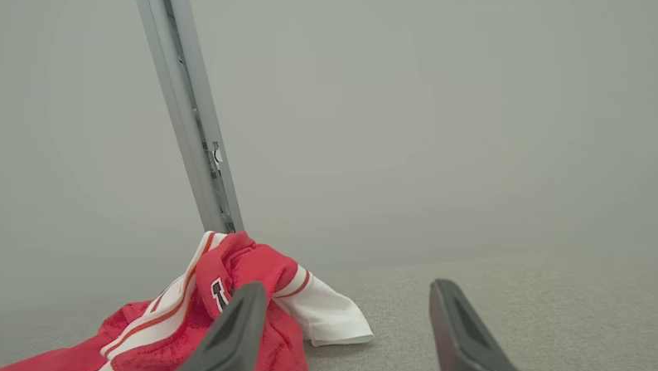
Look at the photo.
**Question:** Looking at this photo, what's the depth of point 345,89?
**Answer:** Roughly 710 mm.

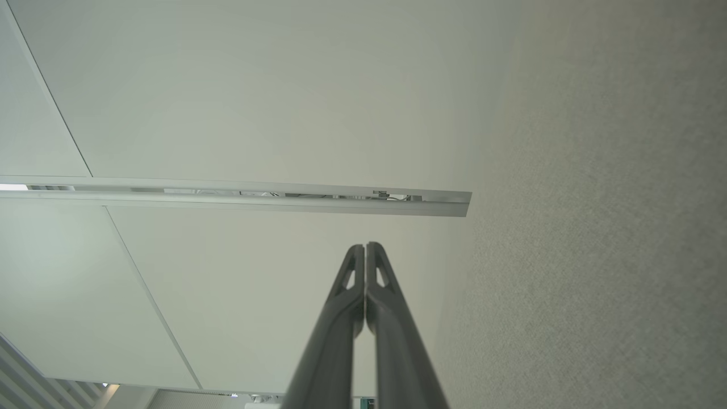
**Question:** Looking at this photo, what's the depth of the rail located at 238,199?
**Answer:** Roughly 739 mm.

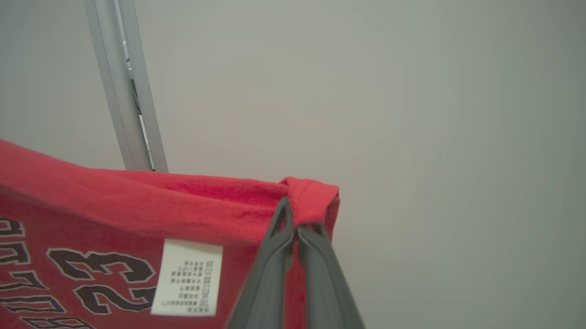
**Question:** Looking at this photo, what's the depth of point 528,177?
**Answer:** Roughly 300 mm.

